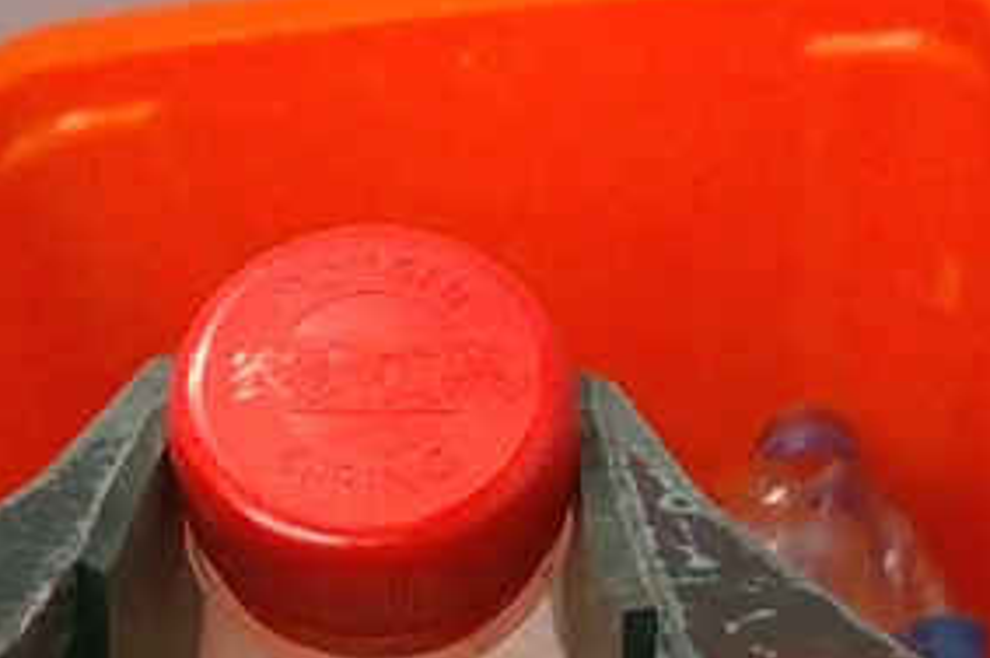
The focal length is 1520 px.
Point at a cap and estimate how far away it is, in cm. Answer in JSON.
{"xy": [372, 407], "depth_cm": 11.5}
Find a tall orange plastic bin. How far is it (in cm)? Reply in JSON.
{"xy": [781, 145], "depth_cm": 40.3}
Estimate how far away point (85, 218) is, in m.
0.431
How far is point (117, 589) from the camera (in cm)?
9.9
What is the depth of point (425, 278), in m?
0.124
